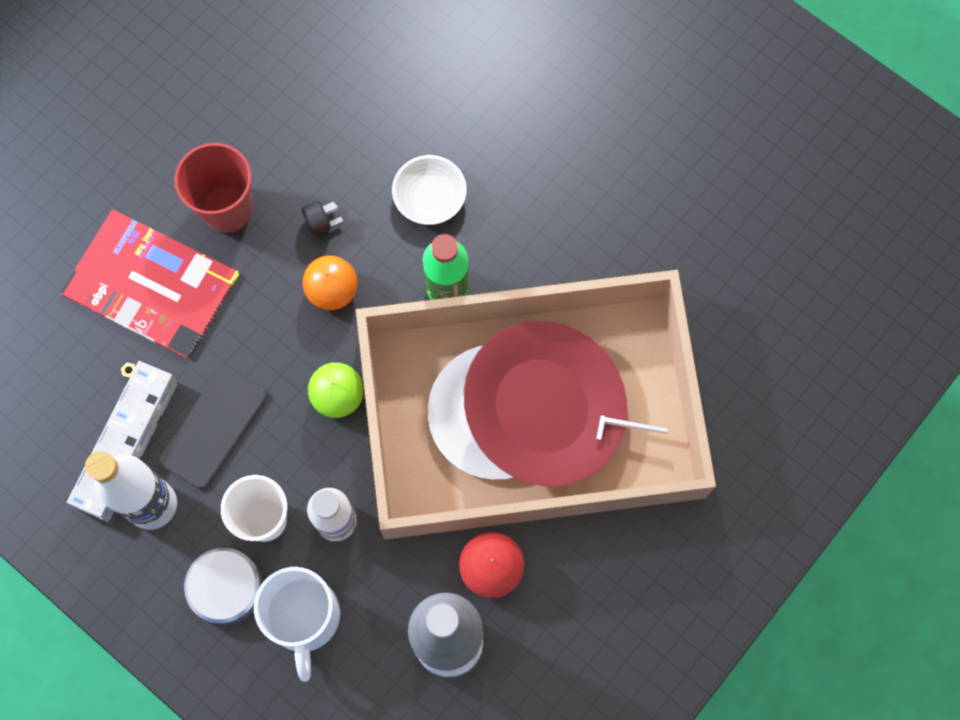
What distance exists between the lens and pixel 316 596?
1.630 m

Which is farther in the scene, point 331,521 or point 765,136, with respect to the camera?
point 765,136

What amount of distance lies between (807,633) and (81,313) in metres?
1.338

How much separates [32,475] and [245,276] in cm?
34.6

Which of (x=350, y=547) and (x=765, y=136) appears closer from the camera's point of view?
(x=350, y=547)

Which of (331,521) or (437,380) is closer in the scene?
(331,521)

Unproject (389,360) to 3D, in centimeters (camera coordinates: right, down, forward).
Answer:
(-10.9, 0.1, 170.7)

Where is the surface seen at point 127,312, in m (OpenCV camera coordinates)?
(-0.428, -0.058, 1.718)

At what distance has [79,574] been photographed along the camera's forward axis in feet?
5.387

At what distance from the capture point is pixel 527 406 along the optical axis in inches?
65.33

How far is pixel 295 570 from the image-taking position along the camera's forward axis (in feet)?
5.102

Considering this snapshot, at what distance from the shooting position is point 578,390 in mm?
1680

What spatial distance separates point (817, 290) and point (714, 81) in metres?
0.304

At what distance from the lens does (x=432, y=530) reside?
163.4 centimetres

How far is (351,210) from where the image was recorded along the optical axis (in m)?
1.763

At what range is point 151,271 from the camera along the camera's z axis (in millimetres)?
1732

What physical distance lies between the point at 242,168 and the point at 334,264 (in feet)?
0.536

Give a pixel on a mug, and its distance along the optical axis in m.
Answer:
(297, 613), 1.625 m
